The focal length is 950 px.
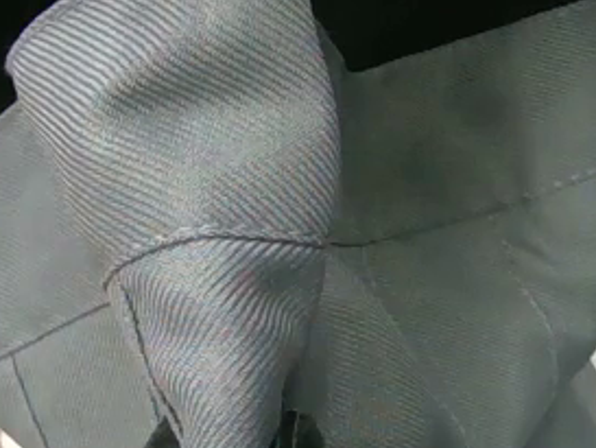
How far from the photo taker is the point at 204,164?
11.4cm

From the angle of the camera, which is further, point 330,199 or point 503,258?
point 503,258

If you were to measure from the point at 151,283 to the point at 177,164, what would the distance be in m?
0.01

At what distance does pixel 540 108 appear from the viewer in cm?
18.0

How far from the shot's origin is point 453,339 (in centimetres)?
17.3

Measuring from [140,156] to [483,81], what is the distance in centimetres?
8.2

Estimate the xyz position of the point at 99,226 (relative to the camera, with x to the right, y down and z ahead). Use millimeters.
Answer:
(-25, 0, 119)

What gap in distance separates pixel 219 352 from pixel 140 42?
0.04m

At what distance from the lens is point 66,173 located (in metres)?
0.12

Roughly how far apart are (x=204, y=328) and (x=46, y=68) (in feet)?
0.12

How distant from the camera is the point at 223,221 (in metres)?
0.11

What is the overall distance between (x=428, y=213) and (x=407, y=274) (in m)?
0.01

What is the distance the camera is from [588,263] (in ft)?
0.63

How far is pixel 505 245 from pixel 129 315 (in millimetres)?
90

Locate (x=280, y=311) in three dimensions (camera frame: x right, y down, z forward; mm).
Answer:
(-2, 11, 116)

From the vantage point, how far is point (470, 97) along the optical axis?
0.571 ft

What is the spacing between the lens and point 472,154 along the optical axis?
17.6 centimetres

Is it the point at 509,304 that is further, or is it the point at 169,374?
the point at 509,304

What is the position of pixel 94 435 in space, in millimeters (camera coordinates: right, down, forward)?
(-40, 42, 184)

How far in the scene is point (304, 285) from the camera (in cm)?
11.8
